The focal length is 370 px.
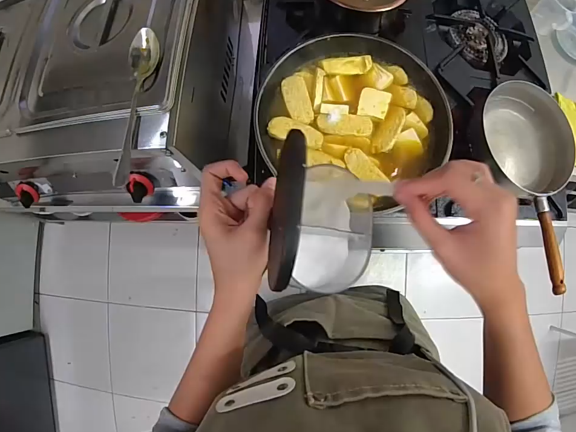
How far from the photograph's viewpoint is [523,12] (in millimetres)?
633

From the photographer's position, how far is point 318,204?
0.396 m

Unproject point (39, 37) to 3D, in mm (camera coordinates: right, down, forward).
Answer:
(-387, -280, 429)

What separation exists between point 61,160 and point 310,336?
22.05 inches

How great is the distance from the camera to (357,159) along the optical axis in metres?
0.531

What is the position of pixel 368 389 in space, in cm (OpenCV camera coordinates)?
(5.5, 12.2, 23.5)

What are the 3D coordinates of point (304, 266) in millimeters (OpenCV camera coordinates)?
(17, 52, 385)

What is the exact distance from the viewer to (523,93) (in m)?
0.549

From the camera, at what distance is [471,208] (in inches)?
9.14

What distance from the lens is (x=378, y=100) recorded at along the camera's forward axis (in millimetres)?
548

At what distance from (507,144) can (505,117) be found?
0.170ft

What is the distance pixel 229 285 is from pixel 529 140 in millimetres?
595

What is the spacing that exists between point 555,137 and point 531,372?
46.7 centimetres

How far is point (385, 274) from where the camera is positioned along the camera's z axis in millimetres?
1373

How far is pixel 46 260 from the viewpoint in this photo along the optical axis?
56.04 inches

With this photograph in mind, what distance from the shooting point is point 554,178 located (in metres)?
0.538
